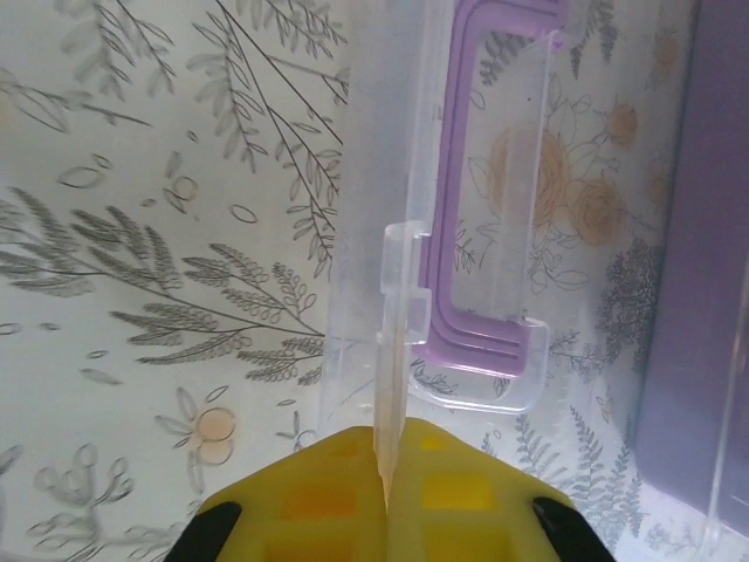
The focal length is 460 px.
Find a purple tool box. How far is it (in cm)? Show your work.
Location: (693, 439)
Endpoints: (692, 52), (692, 506)
Apparent size = 506 - 52 = 454 px
Real size ≈ 19.9 cm
Depth = focal length · real size / apparent size = 460 · 19.9 / 454 = 20.2 cm
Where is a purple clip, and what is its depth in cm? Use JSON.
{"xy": [469, 342], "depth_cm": 16.7}
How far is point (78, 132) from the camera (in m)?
0.110
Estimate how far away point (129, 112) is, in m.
0.114
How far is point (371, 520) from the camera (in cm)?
6.0
